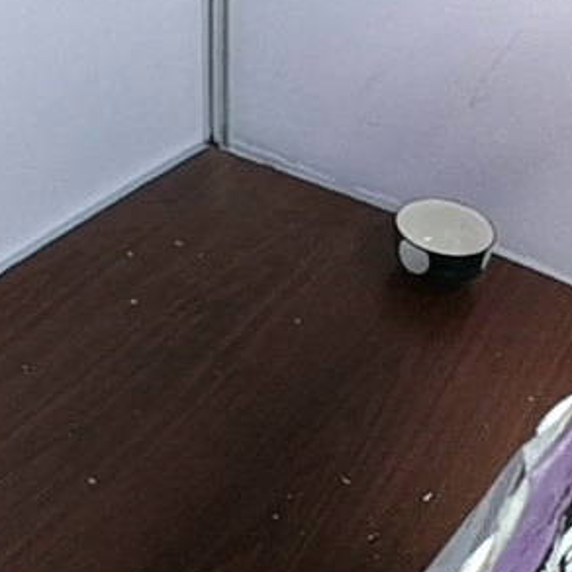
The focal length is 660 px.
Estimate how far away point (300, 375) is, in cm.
61.2
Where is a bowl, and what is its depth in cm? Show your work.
Location: (463, 243)
Opposite edges: (396, 226), (489, 257)
Apparent size = sqrt((489 - 396)^2 + (257 - 226)^2) = 98 px
Actual size ≈ 10.5 cm
Distance from the camera = focal length * actual size / apparent size = 660 * 10.5 / 98 = 70.7 cm
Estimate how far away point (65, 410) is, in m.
0.567
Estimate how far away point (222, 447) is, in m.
0.544
